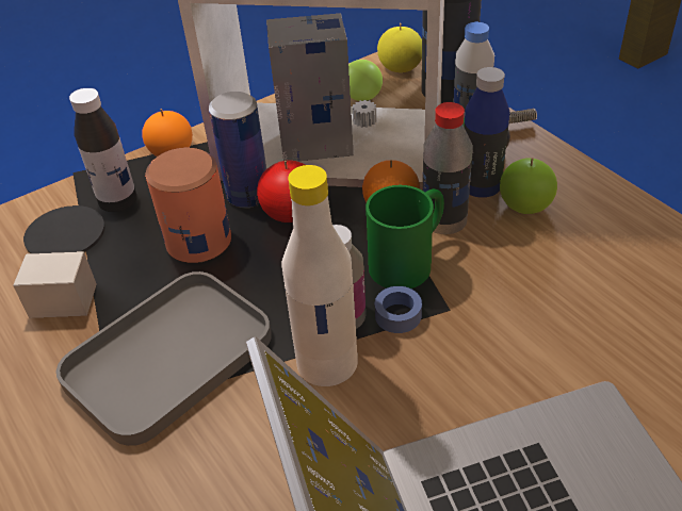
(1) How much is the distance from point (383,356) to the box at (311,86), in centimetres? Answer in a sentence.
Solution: The straight-line distance between point (383,356) and the box at (311,86) is 33.6 centimeters.
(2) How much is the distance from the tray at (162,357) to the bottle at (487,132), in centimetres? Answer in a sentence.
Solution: The straight-line distance between the tray at (162,357) and the bottle at (487,132) is 42.5 centimeters.
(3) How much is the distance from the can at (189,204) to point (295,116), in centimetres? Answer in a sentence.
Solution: The straight-line distance between the can at (189,204) and point (295,116) is 19.5 centimeters.
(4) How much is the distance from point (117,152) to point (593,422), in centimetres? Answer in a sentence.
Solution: The straight-line distance between point (117,152) and point (593,422) is 59.2 centimeters.
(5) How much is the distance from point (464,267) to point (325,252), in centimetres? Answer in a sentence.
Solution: The straight-line distance between point (464,267) and point (325,252) is 25.8 centimeters.
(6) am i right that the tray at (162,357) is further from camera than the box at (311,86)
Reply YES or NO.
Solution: NO
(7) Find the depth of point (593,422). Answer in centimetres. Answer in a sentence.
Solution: Relative to the camera, point (593,422) sits at a depth of 69.8 centimeters.
